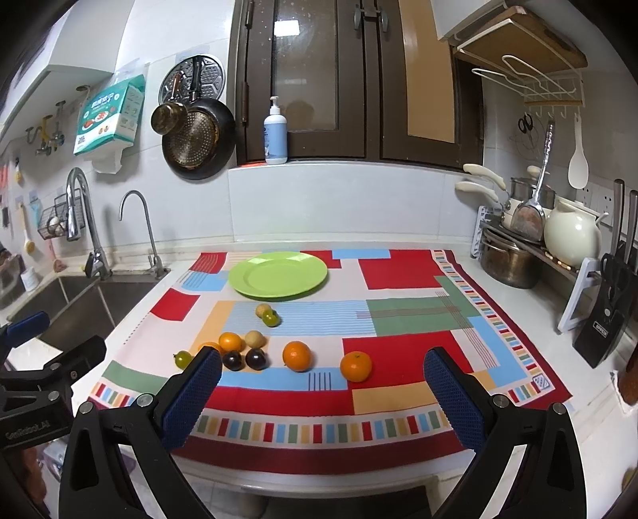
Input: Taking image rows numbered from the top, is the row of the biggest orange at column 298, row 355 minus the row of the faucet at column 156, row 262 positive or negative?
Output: Positive
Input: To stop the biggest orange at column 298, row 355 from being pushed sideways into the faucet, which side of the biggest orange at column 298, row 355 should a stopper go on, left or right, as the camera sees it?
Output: Left
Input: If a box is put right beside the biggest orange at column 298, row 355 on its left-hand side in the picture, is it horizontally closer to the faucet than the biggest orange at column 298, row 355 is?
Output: Yes
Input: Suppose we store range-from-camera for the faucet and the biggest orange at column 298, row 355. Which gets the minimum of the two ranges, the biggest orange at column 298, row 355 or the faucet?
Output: The biggest orange
